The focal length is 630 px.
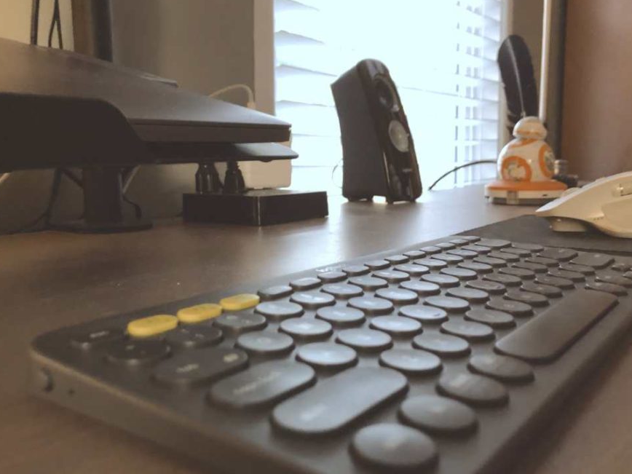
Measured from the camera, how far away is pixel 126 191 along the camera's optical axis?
85 centimetres

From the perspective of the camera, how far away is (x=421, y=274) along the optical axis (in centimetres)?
37

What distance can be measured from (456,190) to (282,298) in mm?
1146

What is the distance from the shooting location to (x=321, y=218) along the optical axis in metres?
0.80

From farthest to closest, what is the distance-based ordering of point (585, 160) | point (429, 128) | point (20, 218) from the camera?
point (585, 160) → point (429, 128) → point (20, 218)

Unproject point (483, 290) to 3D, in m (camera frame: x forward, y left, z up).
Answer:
(0.33, -0.09, -0.03)

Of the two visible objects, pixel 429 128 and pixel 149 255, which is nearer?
pixel 149 255

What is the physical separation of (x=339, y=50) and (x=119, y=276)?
103 cm

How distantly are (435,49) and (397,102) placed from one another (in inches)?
30.4

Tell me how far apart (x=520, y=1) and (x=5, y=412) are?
2.31 metres

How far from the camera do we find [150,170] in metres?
0.88

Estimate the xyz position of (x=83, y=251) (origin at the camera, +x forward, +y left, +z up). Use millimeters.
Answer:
(555, 204, -13)

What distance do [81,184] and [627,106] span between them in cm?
188

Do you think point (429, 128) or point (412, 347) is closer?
point (412, 347)

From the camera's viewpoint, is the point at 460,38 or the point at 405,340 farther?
the point at 460,38

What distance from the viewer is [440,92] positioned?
1.78 metres

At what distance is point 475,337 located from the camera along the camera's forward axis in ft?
0.79

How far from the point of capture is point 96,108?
1.43 ft

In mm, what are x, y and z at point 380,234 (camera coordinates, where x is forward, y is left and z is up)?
(647, -67, 3)

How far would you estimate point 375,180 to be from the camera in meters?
1.04

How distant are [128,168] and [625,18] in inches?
73.0

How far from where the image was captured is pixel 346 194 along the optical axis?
1.09m

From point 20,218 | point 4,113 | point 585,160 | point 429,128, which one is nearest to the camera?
point 4,113
